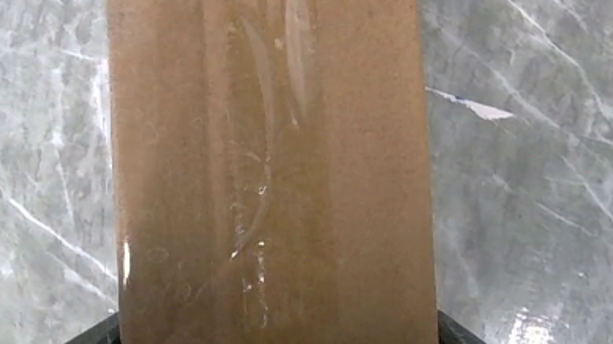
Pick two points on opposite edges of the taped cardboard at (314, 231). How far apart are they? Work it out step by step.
Physical size ≈ 5.8 cm
Endpoints: (118, 241), (429, 226)
Size in the image = sqrt((429 - 118)^2 + (241 - 226)^2) = 311 px
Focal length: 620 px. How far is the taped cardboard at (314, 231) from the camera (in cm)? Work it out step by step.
Depth = focal length * physical size / size in the image = 620 * 5.8 / 311 = 11.6 cm
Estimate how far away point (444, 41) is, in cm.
29.9
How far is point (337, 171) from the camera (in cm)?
11.7
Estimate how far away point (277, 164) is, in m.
0.116
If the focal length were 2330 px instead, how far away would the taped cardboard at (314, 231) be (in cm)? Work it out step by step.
Depth = focal length * physical size / size in the image = 2330 * 5.8 / 311 = 43.5 cm
